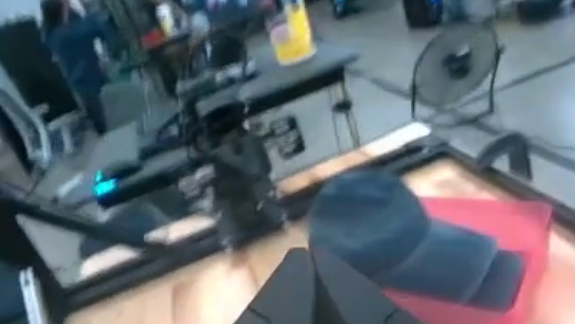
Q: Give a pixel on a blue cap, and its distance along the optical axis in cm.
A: 414,239, 52.8 cm
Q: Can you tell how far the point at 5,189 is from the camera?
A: approx. 69.1 cm
